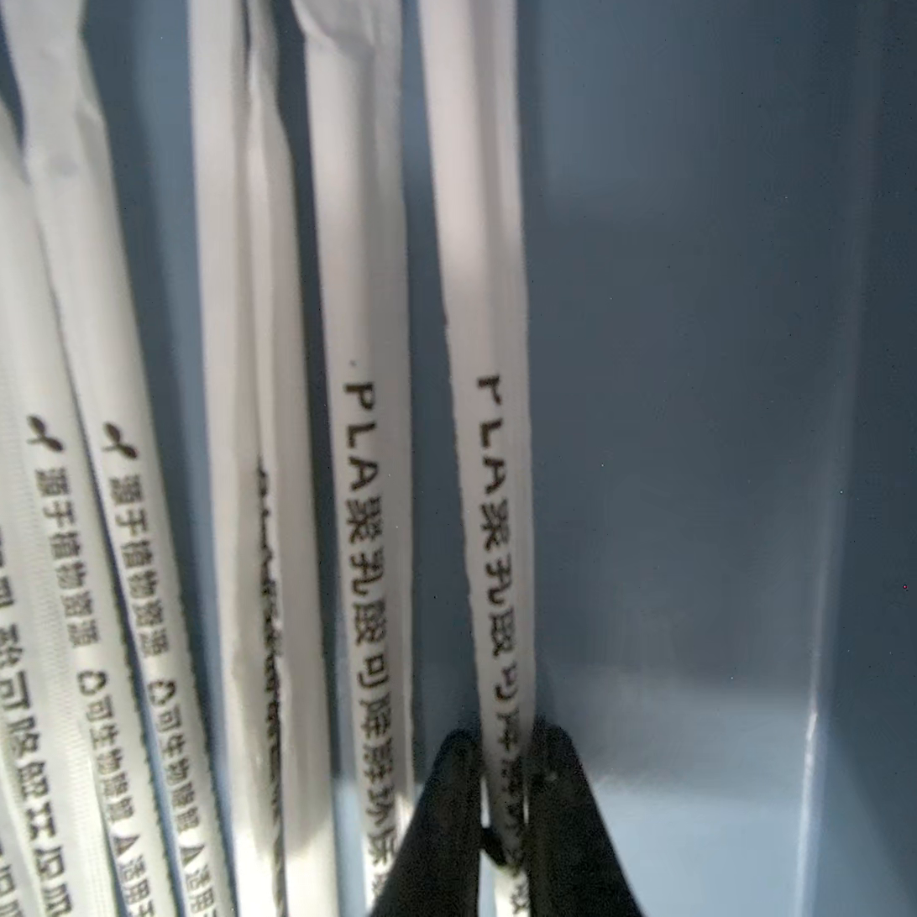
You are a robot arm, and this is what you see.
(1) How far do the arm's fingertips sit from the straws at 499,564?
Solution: 33 millimetres
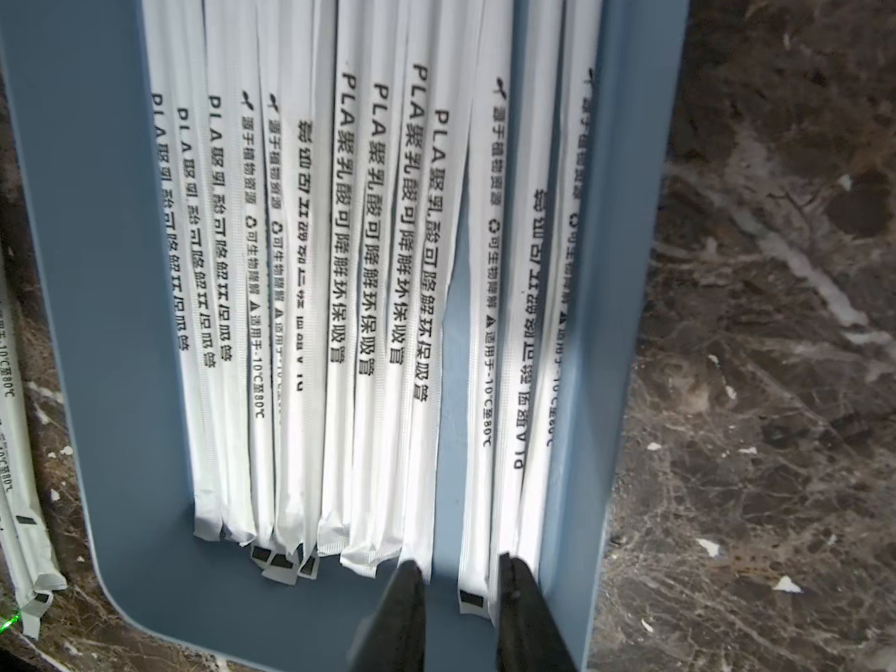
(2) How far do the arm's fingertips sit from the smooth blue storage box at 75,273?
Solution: 153 millimetres
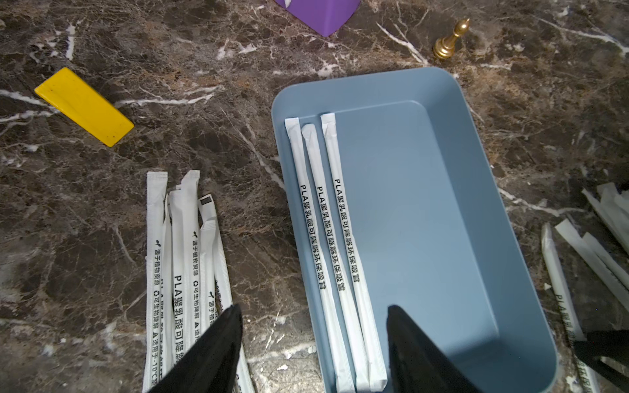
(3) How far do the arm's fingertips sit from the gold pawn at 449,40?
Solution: 314 millimetres
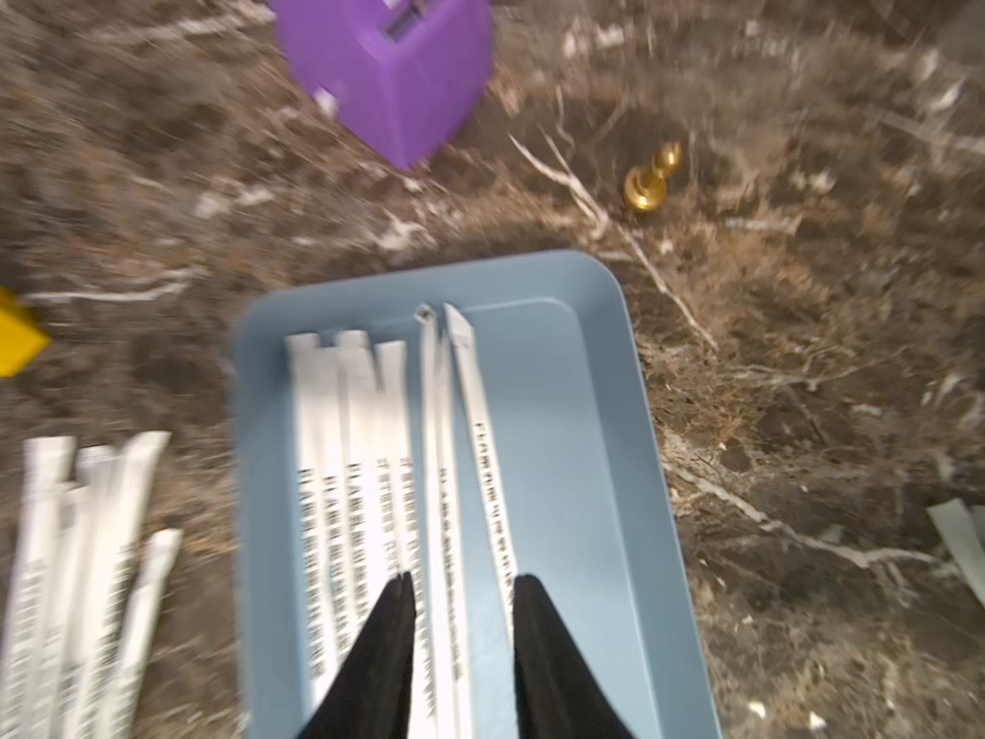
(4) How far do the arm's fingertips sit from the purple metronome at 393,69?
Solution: 208 millimetres
